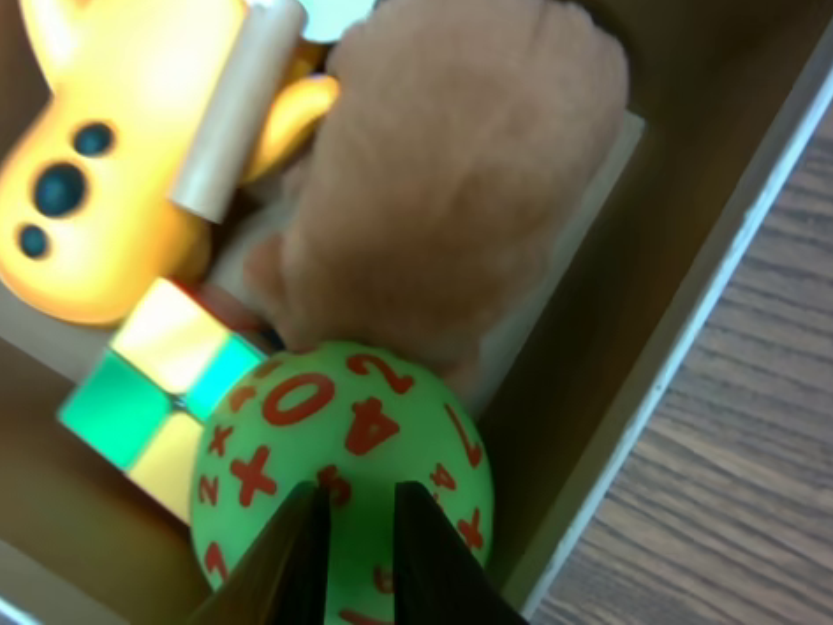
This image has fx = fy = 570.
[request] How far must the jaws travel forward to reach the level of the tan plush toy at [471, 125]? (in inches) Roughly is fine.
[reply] 2 in.
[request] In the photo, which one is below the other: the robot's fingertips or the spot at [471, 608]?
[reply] The spot at [471, 608] appears below the robot's fingertips in the photo.
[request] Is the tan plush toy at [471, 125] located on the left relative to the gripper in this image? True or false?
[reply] false
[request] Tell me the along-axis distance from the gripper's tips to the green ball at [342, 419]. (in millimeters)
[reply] It's 17 mm.
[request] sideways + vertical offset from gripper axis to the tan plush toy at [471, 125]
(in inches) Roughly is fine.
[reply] Shift 1 in right and 2 in up.
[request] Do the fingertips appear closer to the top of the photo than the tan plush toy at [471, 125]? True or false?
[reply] False.
